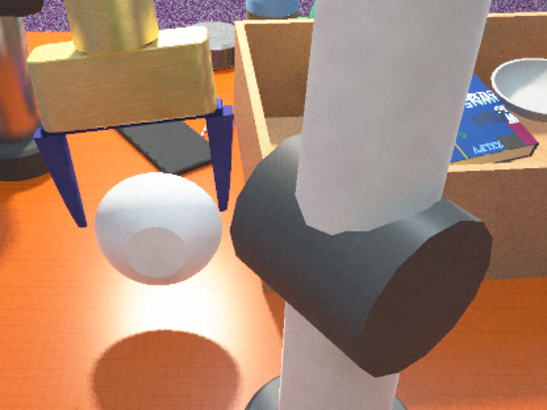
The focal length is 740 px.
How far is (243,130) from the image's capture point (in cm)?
75.4

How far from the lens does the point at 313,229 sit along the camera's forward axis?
1.159ft

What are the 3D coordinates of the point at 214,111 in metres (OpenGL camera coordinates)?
(-0.040, 0.065, -0.508)

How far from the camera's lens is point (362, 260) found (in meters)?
0.33

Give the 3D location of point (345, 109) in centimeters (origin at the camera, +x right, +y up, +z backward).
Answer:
(3.0, 4.0, -31.0)

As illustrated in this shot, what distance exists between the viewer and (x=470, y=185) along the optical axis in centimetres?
59.8

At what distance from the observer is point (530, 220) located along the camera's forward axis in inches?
24.73

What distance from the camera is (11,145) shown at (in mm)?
750

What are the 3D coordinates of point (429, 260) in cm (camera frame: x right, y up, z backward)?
(7.1, -2.5, -33.8)

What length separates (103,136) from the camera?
83.6 centimetres

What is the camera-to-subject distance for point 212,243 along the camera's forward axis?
572 millimetres

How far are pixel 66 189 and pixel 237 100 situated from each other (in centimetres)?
32.5

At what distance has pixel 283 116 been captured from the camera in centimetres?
87.5
